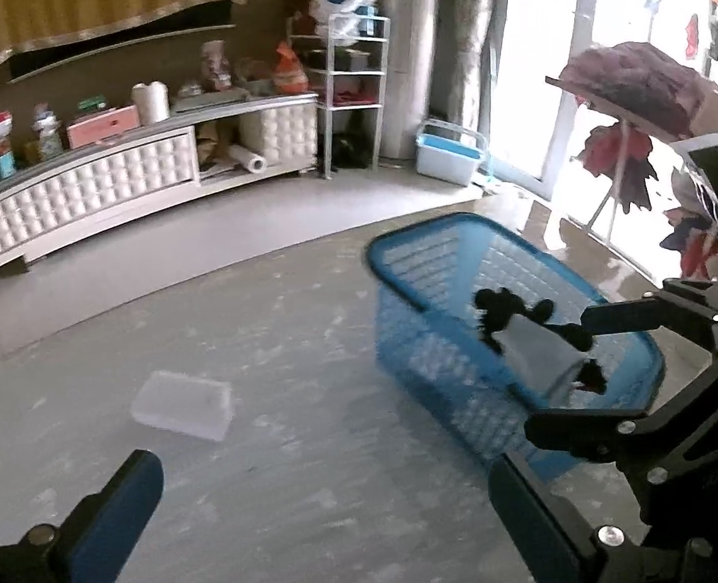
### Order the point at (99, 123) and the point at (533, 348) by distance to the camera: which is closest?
point at (533, 348)

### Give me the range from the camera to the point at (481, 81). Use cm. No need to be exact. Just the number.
192

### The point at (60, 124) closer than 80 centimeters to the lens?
no

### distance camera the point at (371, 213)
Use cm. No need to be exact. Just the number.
163

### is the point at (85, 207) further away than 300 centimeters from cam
no

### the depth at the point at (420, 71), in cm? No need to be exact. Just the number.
178

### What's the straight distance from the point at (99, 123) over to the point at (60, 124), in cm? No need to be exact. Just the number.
23

